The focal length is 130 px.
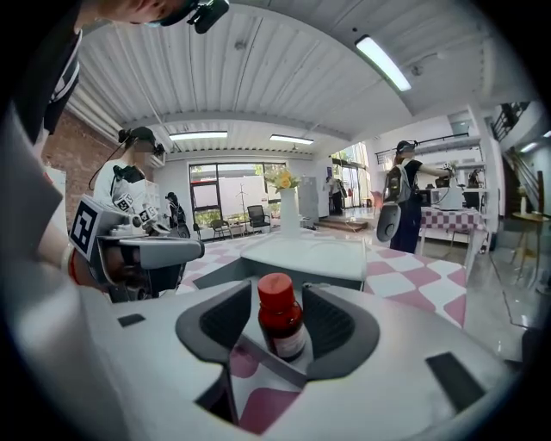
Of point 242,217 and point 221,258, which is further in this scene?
point 242,217

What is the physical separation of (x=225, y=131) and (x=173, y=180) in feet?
7.985

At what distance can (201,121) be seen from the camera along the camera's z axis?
1958mm

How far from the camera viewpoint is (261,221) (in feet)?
12.514

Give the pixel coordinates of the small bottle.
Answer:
(281,320)

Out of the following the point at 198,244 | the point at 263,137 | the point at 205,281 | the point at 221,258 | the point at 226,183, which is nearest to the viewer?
the point at 198,244

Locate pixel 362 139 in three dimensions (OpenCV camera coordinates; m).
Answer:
(2.598, -2.309, 3.078)

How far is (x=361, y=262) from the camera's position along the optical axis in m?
0.172

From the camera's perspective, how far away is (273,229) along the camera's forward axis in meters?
4.380

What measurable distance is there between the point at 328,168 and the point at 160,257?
5.763 metres

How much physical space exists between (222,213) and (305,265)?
429.3 cm

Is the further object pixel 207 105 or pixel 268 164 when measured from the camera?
pixel 268 164

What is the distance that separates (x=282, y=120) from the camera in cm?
254.1

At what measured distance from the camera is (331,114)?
2307 mm

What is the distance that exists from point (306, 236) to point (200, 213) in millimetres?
4246

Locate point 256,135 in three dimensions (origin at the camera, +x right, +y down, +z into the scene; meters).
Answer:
(-0.513, -2.278, 3.276)

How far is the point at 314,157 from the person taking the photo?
15.752ft

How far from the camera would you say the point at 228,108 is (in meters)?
1.998
